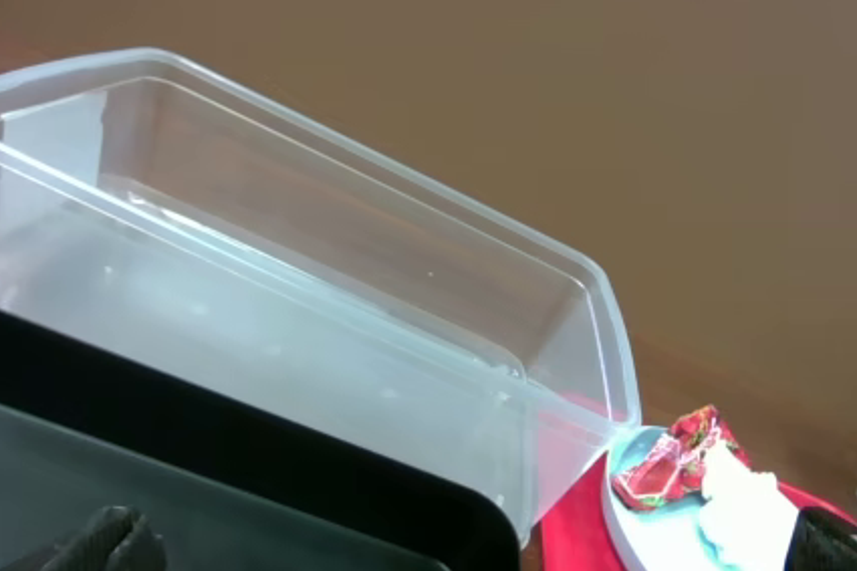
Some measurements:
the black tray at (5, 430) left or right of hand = Left.
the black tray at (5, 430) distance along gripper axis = 5.5in.
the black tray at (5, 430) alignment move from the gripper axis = 7.4in left, 3.4in down.
